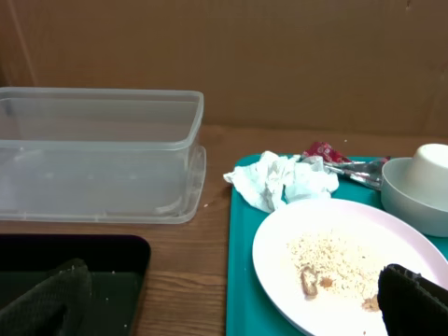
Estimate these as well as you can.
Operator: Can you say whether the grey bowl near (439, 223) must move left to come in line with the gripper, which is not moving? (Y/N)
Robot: Y
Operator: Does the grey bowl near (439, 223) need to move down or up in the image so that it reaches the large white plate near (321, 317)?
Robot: down
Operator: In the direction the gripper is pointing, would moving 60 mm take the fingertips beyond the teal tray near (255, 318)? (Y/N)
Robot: N
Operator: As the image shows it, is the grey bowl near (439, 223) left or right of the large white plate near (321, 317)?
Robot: right
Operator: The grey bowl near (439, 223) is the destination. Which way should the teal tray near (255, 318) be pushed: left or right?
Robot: right
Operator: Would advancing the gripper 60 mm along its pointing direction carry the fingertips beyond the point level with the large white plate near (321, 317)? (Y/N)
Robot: N
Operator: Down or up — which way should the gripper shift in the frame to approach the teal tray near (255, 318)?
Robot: down
